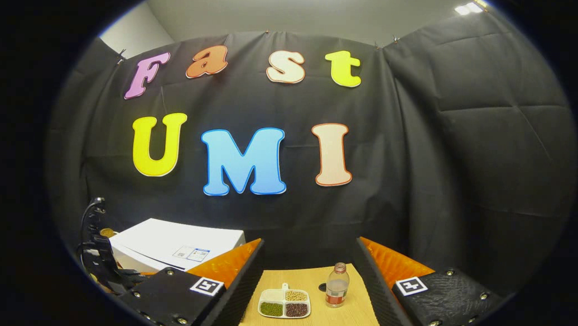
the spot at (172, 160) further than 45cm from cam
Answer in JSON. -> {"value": true}
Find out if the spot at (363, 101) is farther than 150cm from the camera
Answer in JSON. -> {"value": false}
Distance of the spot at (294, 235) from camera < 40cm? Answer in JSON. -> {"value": false}
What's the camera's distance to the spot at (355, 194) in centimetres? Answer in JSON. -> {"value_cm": 75.4}
